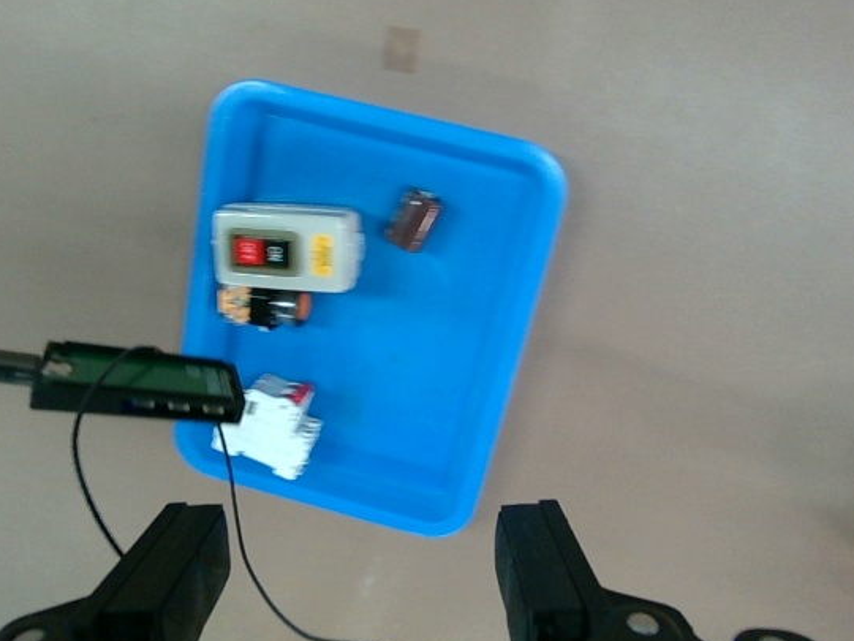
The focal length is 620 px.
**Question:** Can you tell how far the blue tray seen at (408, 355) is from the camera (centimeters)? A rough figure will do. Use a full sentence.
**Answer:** The camera is separated from the blue tray seen at (408, 355) by 50 cm.

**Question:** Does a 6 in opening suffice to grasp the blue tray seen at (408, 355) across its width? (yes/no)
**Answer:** no

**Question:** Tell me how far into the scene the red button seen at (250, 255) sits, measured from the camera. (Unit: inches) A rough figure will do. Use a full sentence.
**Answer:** The estimated depth of the red button seen at (250, 255) from the camera is 17 in.

